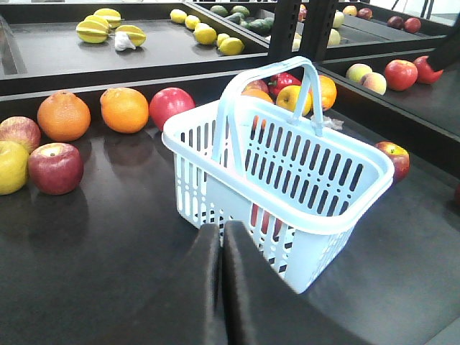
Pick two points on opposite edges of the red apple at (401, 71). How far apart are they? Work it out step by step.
Actual span: about 9.2 cm
Opposite edges: (401, 60), (401, 90)
Apparent span = 90 - 60 = 30 px
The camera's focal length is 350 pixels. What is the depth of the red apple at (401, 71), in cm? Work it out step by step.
Distance = focal length * actual span / apparent span = 350 * 9.2 / 30 = 107.3 cm
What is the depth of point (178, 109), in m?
0.713
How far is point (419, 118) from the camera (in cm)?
78.8
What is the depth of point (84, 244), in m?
0.489
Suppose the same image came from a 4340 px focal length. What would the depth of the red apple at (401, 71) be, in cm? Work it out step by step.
Distance = focal length * actual span / apparent span = 4340 * 9.2 / 30 = 1330.9 cm
